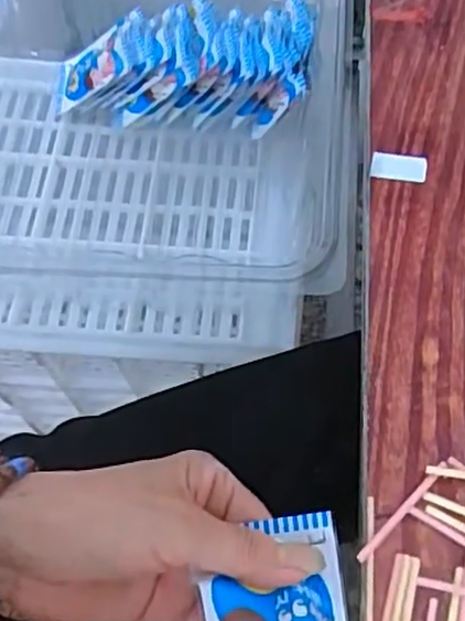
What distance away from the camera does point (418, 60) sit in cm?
44.9

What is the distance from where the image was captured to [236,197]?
2.218 ft

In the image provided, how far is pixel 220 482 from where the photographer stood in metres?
0.313

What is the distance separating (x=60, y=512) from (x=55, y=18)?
1141mm

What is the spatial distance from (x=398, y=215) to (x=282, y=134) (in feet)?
0.930

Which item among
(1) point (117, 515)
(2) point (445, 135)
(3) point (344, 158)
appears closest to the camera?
(1) point (117, 515)

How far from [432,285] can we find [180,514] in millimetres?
185

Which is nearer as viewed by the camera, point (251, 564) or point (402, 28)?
point (251, 564)

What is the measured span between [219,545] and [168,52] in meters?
0.501

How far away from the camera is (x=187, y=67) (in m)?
0.648

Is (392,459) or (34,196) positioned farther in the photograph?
(34,196)

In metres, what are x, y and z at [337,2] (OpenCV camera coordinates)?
(0.086, -0.250, 0.576)

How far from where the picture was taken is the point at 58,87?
2.402ft

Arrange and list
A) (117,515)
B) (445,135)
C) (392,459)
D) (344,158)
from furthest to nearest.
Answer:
(344,158), (445,135), (392,459), (117,515)

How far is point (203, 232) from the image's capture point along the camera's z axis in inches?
26.55

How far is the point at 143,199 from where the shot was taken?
0.684 metres

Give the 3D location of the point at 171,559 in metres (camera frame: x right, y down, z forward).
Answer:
(-0.023, 0.097, 0.283)

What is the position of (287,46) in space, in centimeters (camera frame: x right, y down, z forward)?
(4.9, -23.3, 63.3)

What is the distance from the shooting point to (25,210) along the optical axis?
70.2 cm

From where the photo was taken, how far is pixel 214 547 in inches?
11.25

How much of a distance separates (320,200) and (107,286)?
0.200 meters

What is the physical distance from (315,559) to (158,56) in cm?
51.0

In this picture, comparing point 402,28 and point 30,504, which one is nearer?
point 30,504
